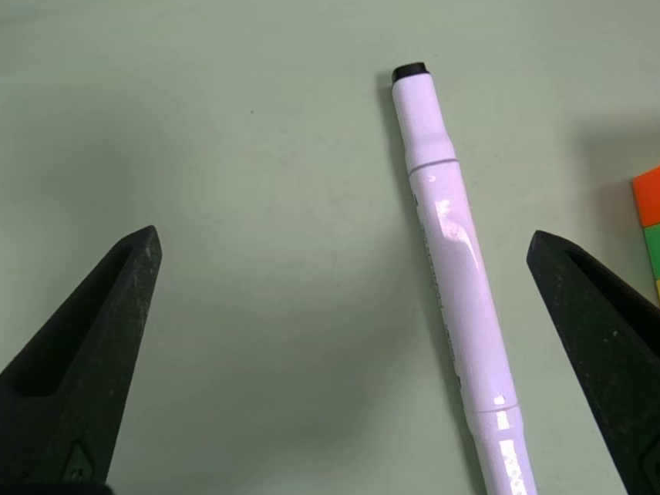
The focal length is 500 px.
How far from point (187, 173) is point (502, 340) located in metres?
0.124

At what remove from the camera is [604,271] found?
103 mm

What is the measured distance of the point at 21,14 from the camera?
0.184m

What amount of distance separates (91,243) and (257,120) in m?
0.074

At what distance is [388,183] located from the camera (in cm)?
18.0

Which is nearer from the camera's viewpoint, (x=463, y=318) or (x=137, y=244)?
(x=137, y=244)

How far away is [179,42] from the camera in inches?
7.28

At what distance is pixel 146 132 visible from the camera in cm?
17.9

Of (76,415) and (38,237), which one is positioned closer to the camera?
(76,415)

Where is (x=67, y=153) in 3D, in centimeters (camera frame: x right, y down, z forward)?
(-9.6, -3.4, 17.6)

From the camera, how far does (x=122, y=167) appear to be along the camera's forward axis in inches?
6.94

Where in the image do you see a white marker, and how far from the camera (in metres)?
(456, 286), 0.160 metres

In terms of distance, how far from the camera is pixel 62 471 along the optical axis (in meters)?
0.068

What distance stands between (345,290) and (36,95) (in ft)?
0.441

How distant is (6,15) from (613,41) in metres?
0.230

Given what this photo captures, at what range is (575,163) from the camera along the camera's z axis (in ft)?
0.603

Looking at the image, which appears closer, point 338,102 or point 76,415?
point 76,415

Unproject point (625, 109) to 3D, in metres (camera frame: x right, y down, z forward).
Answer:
(0.108, -0.050, 0.188)
